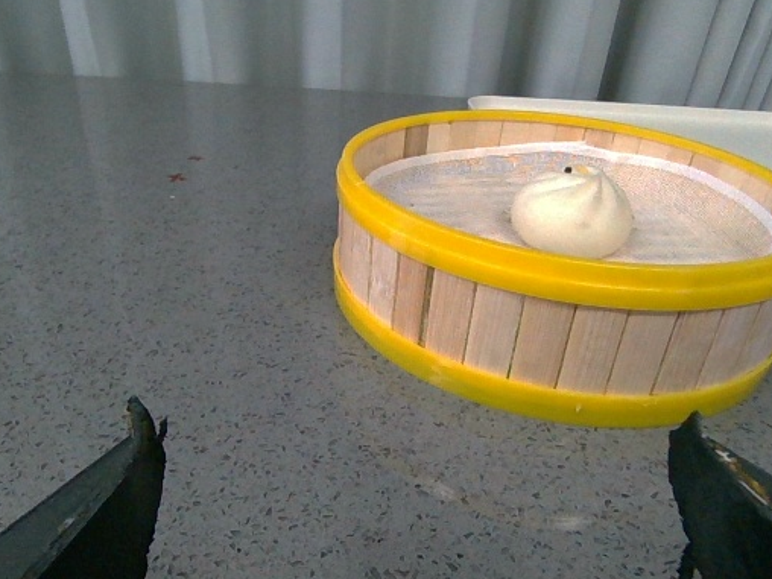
[request] What's the depth of the basket at [520, 330] in this frame?
[reply] 21cm
[request] The basket at [520, 330] sideways from the fingers: how far?
[reply] 5cm to the right
